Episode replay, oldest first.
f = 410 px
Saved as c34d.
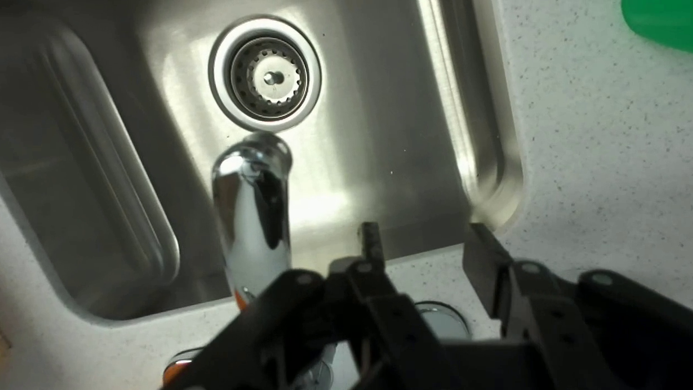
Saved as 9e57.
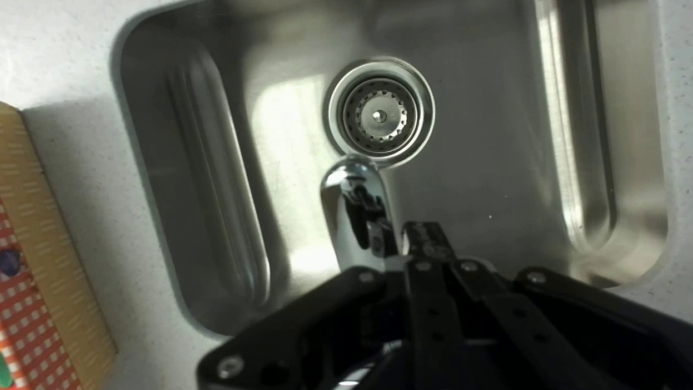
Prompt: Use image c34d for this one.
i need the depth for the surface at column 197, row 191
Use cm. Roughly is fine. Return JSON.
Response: {"estimate_cm": 47}

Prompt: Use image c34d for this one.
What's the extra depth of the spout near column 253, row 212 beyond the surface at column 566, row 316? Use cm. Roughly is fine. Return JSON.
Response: {"estimate_cm": 5}

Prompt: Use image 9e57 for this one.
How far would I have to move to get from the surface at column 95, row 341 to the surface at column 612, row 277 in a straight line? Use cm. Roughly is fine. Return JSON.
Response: {"estimate_cm": 43}

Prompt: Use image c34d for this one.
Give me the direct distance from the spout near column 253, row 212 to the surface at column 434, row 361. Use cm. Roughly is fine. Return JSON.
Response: {"estimate_cm": 9}

